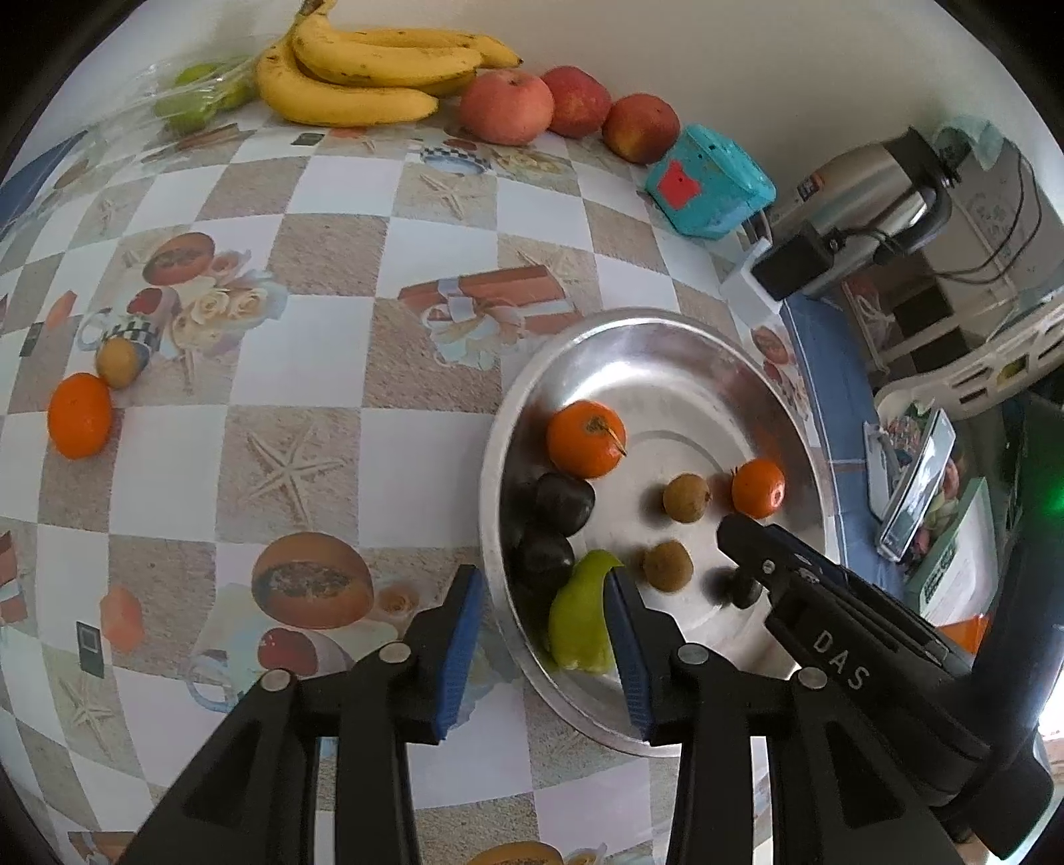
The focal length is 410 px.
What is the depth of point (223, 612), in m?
0.124
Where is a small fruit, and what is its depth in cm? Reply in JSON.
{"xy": [685, 500], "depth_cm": 19.7}
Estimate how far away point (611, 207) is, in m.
0.270
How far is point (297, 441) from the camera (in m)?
0.154
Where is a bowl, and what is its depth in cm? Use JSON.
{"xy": [692, 404], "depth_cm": 24.1}
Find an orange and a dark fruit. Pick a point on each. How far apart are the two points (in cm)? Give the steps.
Orange: at (585, 434), depth ≈ 17.4 cm
Dark fruit: at (563, 503), depth ≈ 17.2 cm
Difference in the image plane ≈ 3.1 cm
Depth difference = 17.4 − 17.2 = 0.2 cm
Total distance = √(difference in the image plane² + depth difference²) = √(3.1² + 0.2²) = 3.1 cm
